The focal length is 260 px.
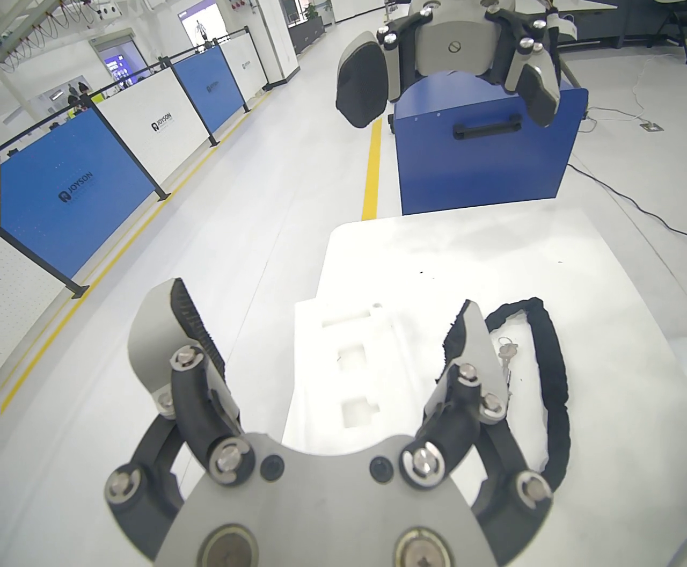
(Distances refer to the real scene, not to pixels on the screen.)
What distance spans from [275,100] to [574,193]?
4824 millimetres

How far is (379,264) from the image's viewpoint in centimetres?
60.8

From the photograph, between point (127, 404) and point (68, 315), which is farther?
point (68, 315)

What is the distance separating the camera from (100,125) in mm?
2344

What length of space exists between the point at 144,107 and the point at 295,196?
2378mm

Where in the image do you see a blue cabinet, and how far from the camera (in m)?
(482, 155), 0.607 m

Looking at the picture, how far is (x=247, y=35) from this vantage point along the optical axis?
4.411 meters

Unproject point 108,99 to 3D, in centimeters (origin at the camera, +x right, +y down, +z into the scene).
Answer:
(-225.9, -194.0, 241.6)

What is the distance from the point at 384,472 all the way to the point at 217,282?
183.8 centimetres

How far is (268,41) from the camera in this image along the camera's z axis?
179.85 inches

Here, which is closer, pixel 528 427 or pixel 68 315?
pixel 528 427

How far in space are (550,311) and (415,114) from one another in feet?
1.664

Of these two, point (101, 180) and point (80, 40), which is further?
point (80, 40)

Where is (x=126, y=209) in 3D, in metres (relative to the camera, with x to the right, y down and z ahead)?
(-2.159, -0.846, 2.647)

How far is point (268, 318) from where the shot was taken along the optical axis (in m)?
1.402

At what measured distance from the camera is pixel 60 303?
210.9 centimetres

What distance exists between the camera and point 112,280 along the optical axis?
2.164 meters

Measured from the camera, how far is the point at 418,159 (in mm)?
650
